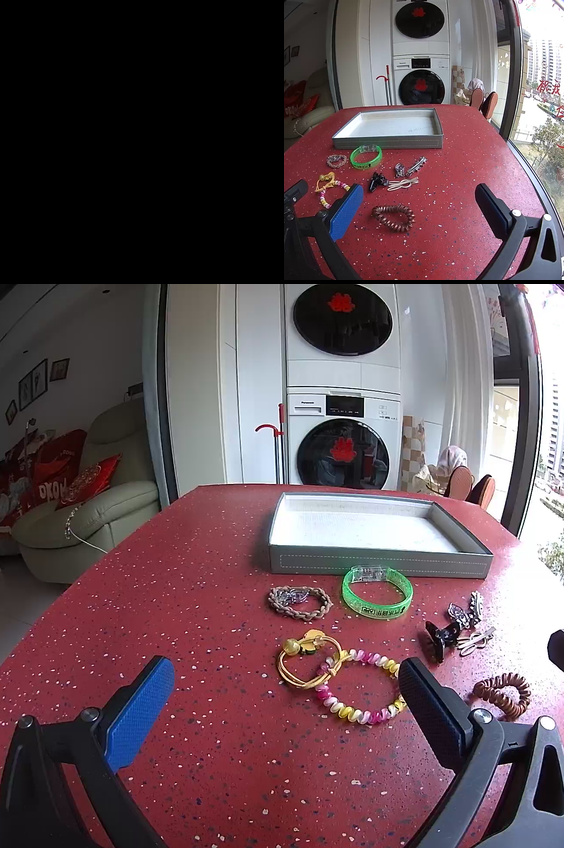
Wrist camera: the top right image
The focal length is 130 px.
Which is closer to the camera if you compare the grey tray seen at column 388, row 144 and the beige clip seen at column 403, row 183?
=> the beige clip
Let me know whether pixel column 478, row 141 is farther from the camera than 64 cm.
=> no
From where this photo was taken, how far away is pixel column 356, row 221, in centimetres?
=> 14.8 cm
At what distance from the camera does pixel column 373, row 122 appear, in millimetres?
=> 450 mm
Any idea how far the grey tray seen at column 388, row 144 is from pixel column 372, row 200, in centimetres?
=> 14.7 cm
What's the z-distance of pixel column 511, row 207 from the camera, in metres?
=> 0.163 m
